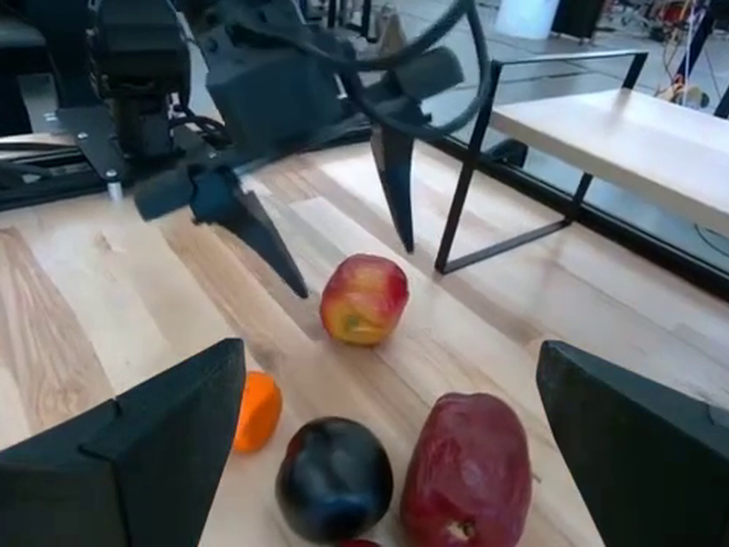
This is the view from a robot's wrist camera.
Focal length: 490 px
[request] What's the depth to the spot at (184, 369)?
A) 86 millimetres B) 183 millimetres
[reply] A
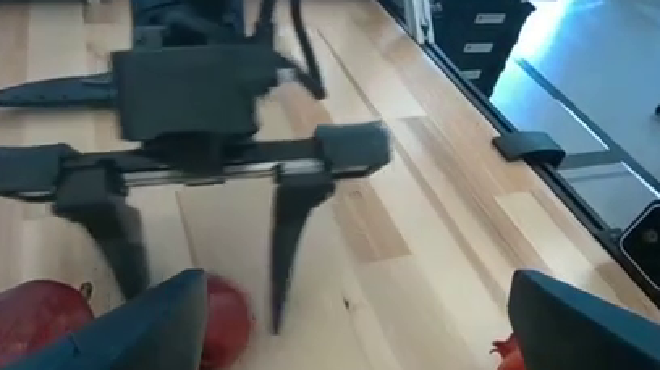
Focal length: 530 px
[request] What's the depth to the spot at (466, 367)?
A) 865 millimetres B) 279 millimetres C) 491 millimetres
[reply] B
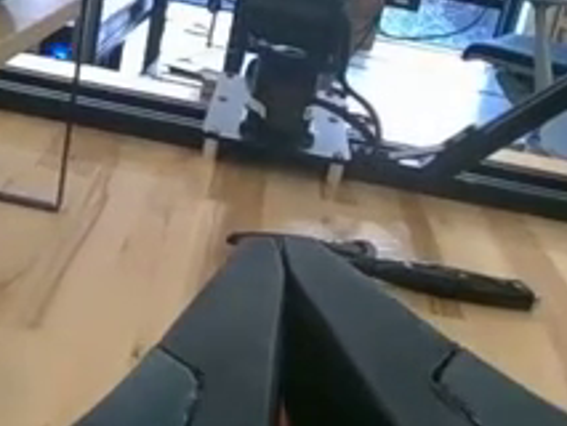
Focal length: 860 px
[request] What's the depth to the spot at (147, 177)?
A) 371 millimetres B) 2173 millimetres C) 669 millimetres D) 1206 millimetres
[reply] C
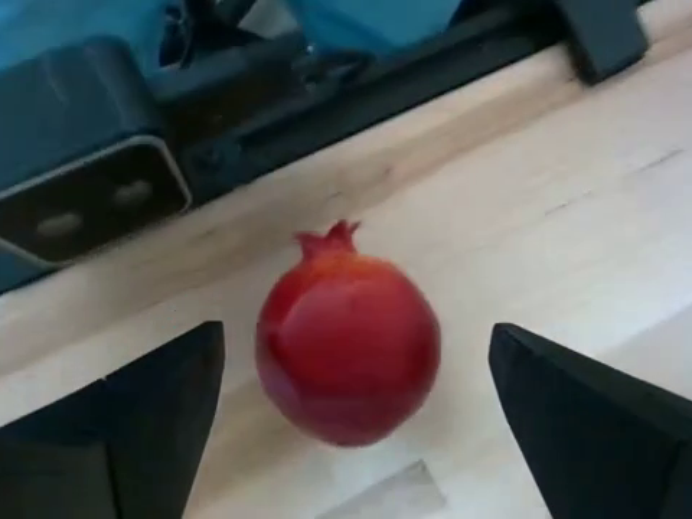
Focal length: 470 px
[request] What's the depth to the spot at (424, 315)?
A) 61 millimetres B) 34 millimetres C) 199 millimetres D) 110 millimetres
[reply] D
